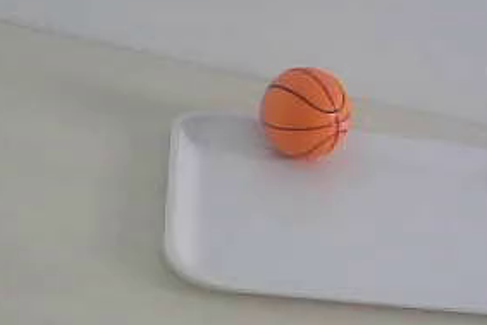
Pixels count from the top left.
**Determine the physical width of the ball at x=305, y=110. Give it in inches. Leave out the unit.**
2.4

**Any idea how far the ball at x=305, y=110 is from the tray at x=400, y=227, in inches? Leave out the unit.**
3.7

